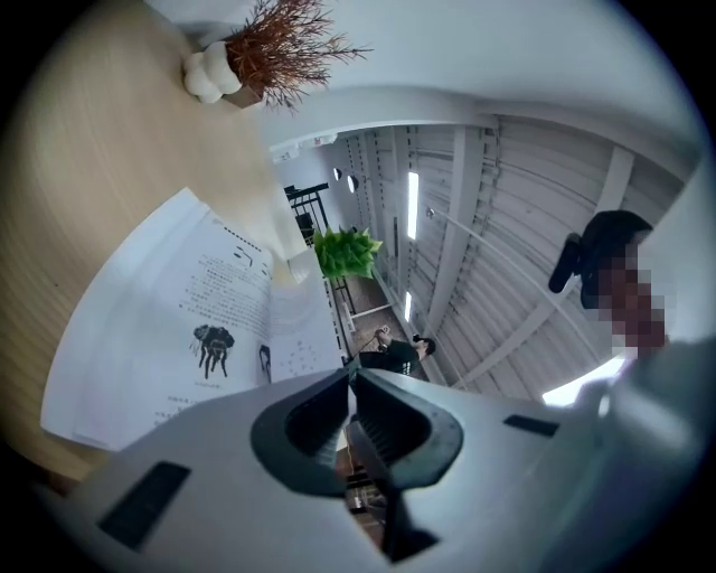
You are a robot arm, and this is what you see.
Quick one: depth of the surface at 502,249? In meters, please. Return JSON.
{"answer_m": 1.78}
What's the distance to the surface at 391,297 from the camera position? In meters, please. Return JSON.
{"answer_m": 4.52}
What's the depth of the surface at 479,384 in this frame? In meters, please. Return JSON.
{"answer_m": 2.85}
Give me the depth of the surface at 232,302. In meters, please. Return JSON.
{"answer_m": 0.14}
The surface at 461,198 or the surface at 387,184, farther from camera? Return JSON.
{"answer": "surface at 387,184"}
Depth estimate for the surface at 483,376, please. In meters, please. Return JSON.
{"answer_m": 2.69}
